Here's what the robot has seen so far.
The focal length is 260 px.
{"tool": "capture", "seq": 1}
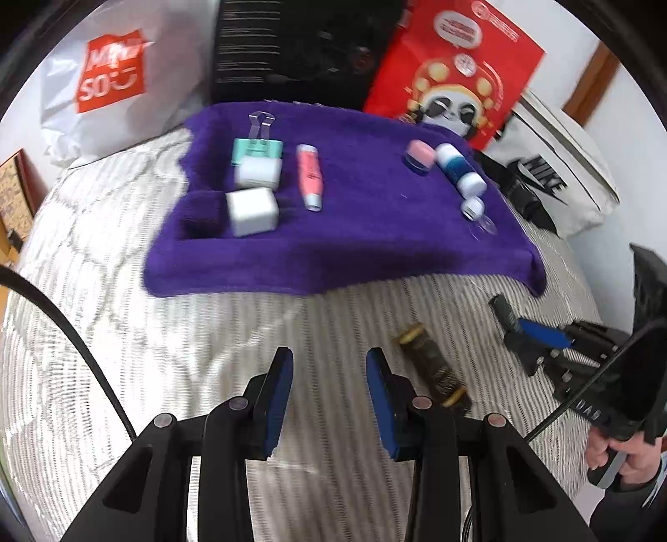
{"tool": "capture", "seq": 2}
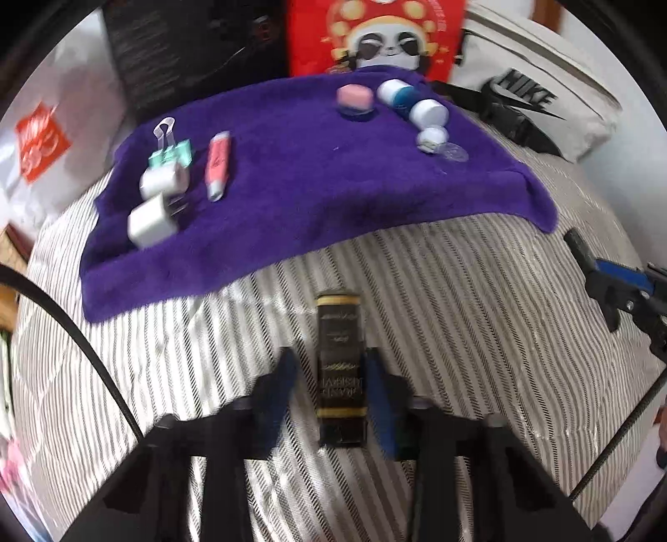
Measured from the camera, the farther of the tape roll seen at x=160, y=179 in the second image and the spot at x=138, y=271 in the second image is the tape roll seen at x=160, y=179 in the second image.
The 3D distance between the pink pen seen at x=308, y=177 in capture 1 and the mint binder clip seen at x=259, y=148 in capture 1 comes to 6 cm.
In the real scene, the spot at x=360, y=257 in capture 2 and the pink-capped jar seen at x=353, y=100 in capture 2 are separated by 17 cm, point to point.
